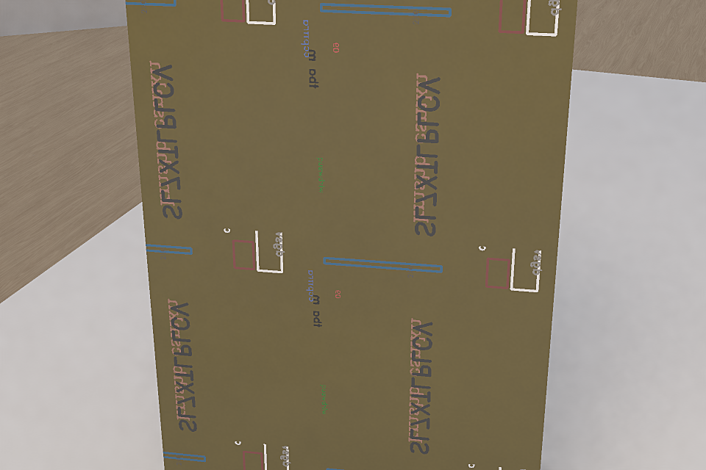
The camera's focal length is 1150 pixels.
What's the depth of the spot at pixel <320, 254> in this frame? I need it in meters. 0.266
Check whether the distance from the camera to the spot at pixel <137, 162> is below 3 m. yes
What's the distance from my viewpoint to the spot at pixel <256, 413>? I need it in meters. 0.287
nearer the camera? the spot at pixel <101, 202> or the spot at pixel <502, 72> spot at pixel <502, 72>
Measure the spot at pixel <502, 72> to the spot at pixel <101, 202>, straight line. I need it in meters. 1.916
